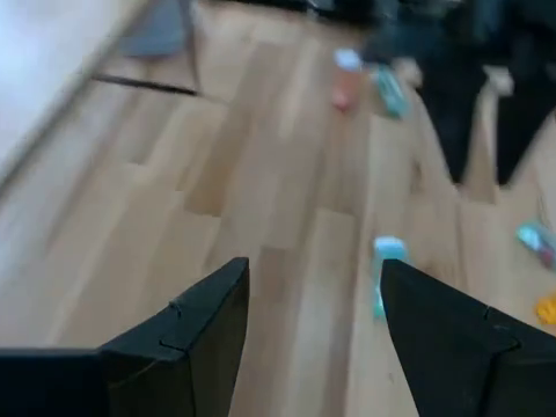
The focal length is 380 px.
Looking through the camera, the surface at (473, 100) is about 23.2 cm away.
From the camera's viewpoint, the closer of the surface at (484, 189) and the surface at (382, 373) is the surface at (382, 373).
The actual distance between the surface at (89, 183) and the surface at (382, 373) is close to 31.2 cm.
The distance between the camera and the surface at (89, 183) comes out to 36.6 cm.
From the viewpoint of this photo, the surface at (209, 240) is 33.4 cm away.
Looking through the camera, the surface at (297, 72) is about 47.7 cm away.
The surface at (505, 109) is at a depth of 24.9 cm.
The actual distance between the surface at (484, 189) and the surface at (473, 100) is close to 17.7 cm.
